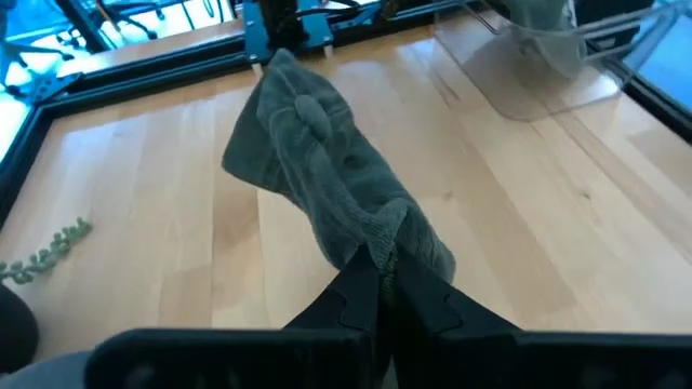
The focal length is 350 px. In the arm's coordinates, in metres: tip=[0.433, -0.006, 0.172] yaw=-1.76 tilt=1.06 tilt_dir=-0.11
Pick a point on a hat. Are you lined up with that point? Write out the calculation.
Hat: at (373, 246)
Spot straight below the gripper: (381, 258)
Error right in the picture ≈ -0.001 m
Error up in the picture ≈ -0.004 m
Picture right, in the arm's axes = (cos(yaw), sin(yaw)) = (cos(-1.76), sin(-1.76)) = (-0.188, -0.982)
Picture up, in the arm's axes = (-sin(yaw), cos(yaw)) = (0.982, -0.188)
Move = error right × picture right + error up × picture up = -0.001 × (-0.188, -0.982) + (-0.004) × (0.982, -0.188) = (-0.004, 0.002) m
New position = tip + move = (0.433, -0.006) + (-0.004, 0.002) = (0.429, -0.004) m
Distance to move = √((-0.004)² + 0.002²) = 0.004 m
Lined up (within 0.02 m)? 0.004 < 0.02, so yes
